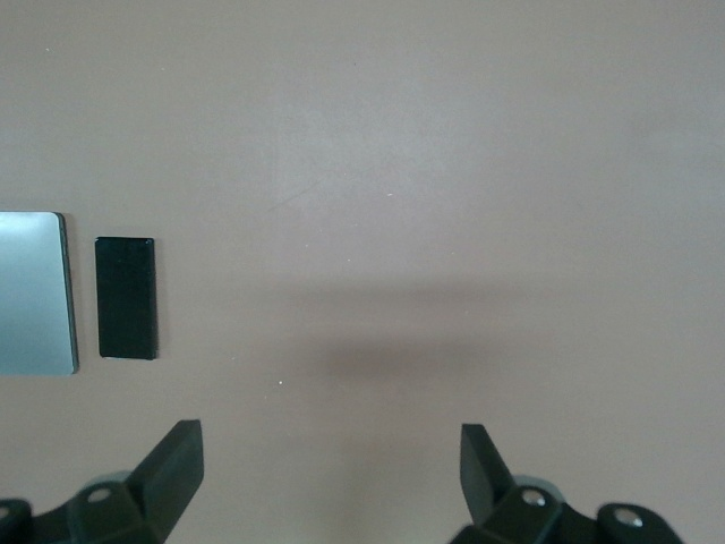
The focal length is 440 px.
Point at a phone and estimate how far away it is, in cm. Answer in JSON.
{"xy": [125, 260], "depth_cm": 54.3}
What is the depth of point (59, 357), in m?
0.562
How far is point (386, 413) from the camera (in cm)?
57.0
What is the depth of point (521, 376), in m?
0.559
